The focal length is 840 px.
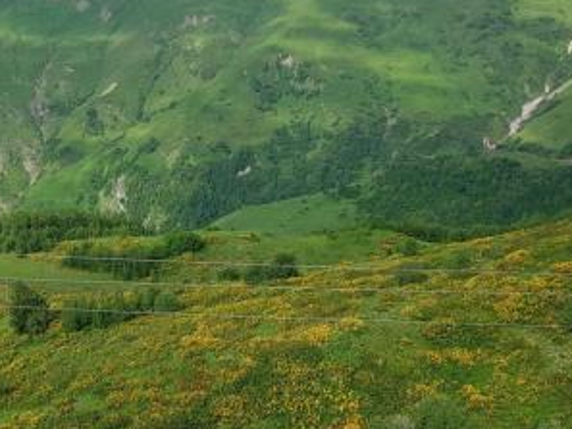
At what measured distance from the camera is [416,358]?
57.1m

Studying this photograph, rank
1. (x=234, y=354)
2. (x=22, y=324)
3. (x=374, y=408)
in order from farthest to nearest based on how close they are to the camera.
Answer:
(x=22, y=324), (x=234, y=354), (x=374, y=408)

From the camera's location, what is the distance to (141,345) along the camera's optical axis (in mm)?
68728

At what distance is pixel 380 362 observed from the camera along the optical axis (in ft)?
188

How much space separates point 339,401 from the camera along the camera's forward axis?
53684 mm

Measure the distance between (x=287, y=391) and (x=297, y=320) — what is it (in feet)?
33.0

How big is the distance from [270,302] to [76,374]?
18.7m

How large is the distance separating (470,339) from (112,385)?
1013 inches

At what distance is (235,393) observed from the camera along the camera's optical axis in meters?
56.7

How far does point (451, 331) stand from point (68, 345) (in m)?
33.1

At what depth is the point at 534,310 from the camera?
199ft

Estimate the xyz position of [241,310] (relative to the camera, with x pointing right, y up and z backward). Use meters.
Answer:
(-3.98, -8.53, -75.04)

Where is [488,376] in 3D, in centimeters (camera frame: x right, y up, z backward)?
(1249, -1005, -5436)

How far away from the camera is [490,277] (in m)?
71.0

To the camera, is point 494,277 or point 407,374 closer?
point 407,374

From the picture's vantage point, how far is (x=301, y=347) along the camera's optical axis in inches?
2384

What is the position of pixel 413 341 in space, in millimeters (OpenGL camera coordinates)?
(8686, -8764, -59741)

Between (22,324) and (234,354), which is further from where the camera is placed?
(22,324)

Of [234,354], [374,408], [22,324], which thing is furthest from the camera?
[22,324]

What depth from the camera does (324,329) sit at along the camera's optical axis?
62.8m

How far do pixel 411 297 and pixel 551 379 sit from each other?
1830 centimetres

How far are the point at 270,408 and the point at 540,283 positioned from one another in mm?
24300

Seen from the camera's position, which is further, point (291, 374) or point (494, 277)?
point (494, 277)
